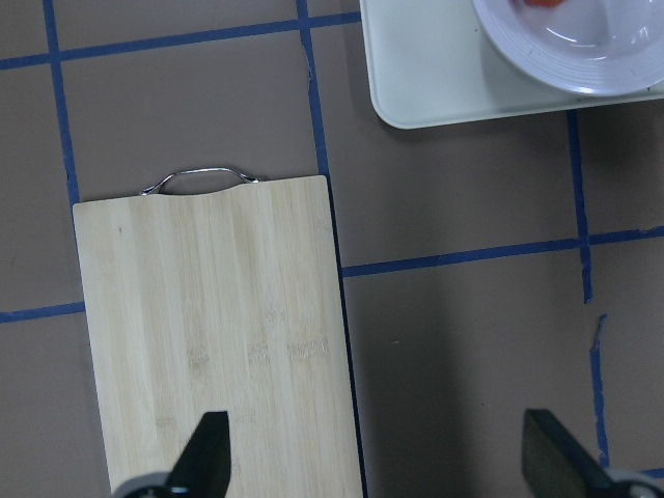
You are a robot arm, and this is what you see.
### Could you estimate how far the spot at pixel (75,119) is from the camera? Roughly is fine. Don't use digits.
forty-six centimetres

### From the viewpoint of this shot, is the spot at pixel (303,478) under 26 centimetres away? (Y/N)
N

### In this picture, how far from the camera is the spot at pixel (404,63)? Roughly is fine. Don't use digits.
forty-five centimetres

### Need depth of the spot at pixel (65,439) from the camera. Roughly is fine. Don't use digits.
forty-seven centimetres

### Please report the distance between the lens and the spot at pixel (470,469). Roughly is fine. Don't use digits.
forty-seven centimetres

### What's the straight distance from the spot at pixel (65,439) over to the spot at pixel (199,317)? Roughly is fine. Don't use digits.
nineteen centimetres

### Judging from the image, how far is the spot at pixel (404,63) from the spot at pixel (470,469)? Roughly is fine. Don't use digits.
forty centimetres

